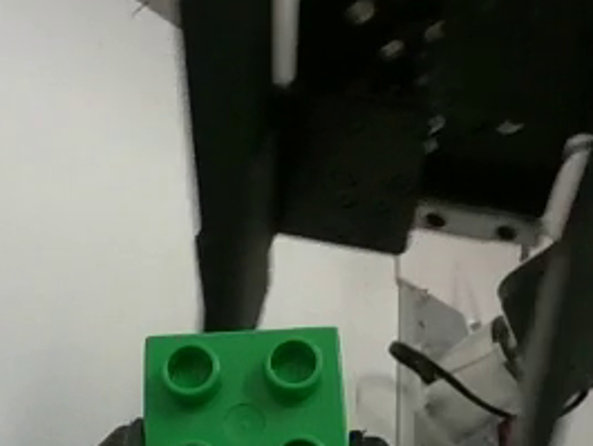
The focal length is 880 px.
- the spot at (388, 397) z-depth: 63.4 centimeters
- the spot at (354, 184) depth value: 23.8 centimeters
- closer to viewer the spot at (198, 110) vs the spot at (70, 23): the spot at (198, 110)
- the spot at (70, 379) to the spot at (283, 144) straight line: 29.6 centimeters
- the spot at (283, 144) depth: 22.9 centimeters
